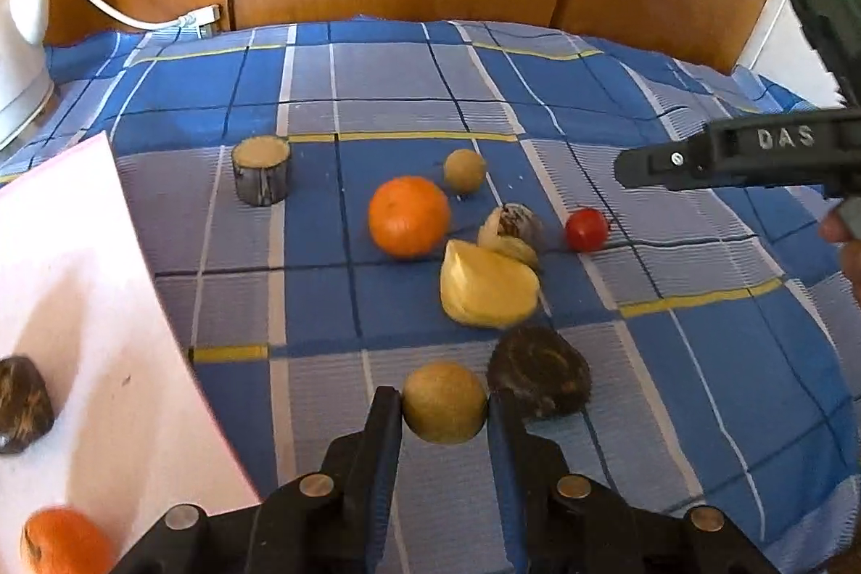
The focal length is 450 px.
Using a depth slice that isolates whichever of the orange at pixel (x=407, y=207) and the tan round fruit at pixel (x=443, y=398) is nearer, would the slice contain the tan round fruit at pixel (x=443, y=398)? yes
If the items were numbered upward starting from the bottom of the picture, which of the dark fruit at pixel (x=536, y=361) or the orange at pixel (x=407, y=207) gets the smaller number? the dark fruit
Would the tan round fruit at pixel (x=443, y=398) need a longer hook than the dark fruit at pixel (x=536, y=361) to pull it in to the camera? no
